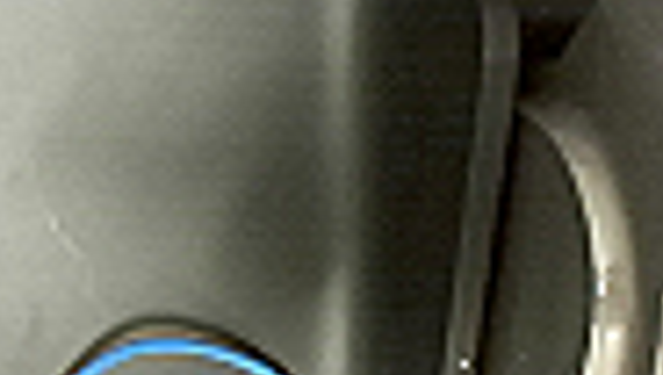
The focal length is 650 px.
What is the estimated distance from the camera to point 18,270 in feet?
0.634

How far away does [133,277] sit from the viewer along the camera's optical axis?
0.662 ft

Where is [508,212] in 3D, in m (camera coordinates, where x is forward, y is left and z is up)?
(0.186, -0.052, -0.007)

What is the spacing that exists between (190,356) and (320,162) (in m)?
0.075

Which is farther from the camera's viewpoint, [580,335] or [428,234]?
[428,234]

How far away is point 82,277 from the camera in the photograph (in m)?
0.198

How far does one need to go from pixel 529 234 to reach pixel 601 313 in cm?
3.5

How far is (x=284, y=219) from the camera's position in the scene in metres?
0.210

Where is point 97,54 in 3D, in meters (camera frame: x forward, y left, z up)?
(0.193, 0.067, 0.038)

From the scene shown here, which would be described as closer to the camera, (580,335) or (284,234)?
(580,335)

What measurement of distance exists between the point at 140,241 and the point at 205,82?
0.052 metres

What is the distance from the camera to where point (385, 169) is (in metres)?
0.205

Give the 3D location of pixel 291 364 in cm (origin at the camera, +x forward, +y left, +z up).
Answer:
(21.6, 1.3, -6.0)

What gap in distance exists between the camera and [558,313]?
0.162 m

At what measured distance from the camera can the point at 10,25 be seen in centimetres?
18.7

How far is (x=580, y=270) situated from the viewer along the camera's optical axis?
154 mm

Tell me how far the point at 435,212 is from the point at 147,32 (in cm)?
10.0

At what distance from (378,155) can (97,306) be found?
0.098 meters

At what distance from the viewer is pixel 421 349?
201 millimetres

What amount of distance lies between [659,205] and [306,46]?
0.115 m

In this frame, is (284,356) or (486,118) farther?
(284,356)
